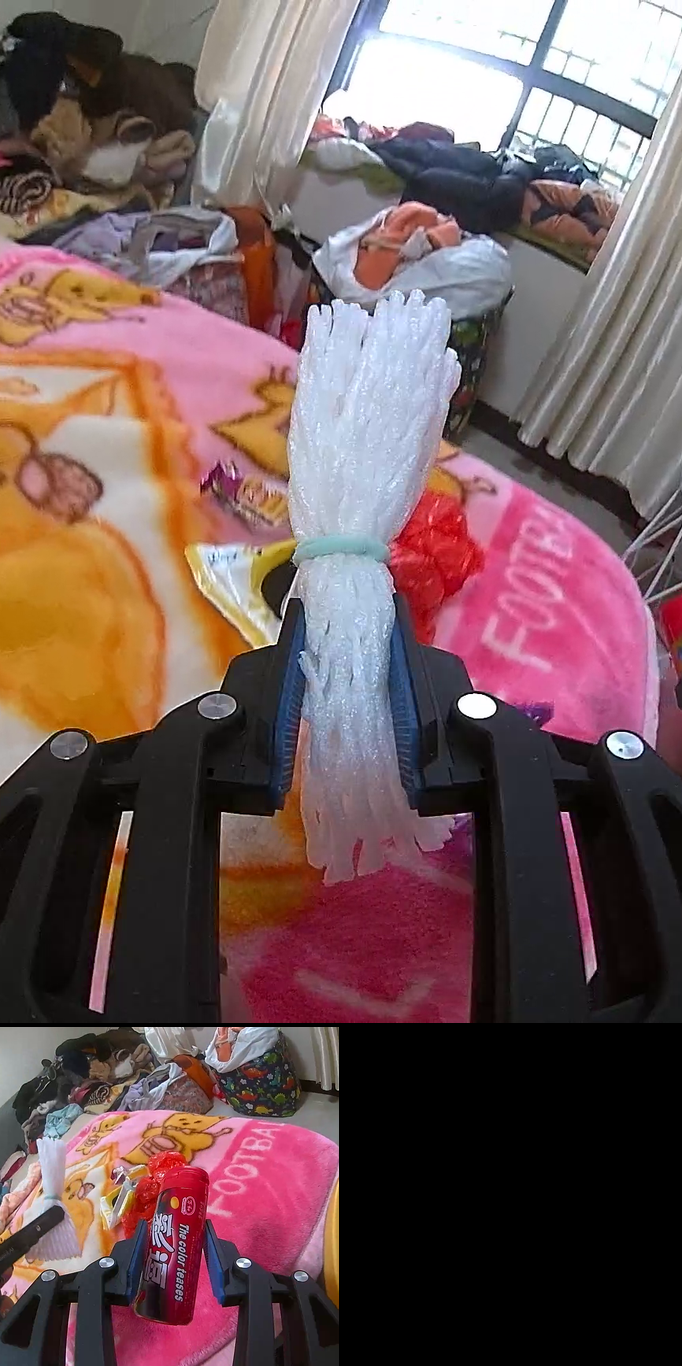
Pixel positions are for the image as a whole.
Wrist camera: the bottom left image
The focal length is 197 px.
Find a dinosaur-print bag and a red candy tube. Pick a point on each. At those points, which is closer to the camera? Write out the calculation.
Dinosaur-print bag: pixel (259, 1088), depth ≈ 94.7 cm
Red candy tube: pixel (176, 1239), depth ≈ 9.7 cm
Depths: 9.7 < 94.7
Answer: red candy tube
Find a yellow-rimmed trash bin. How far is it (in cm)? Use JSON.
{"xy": [336, 1223], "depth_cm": 11.7}
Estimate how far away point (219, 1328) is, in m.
0.14
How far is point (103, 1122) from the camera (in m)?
0.70
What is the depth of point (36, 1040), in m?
1.45
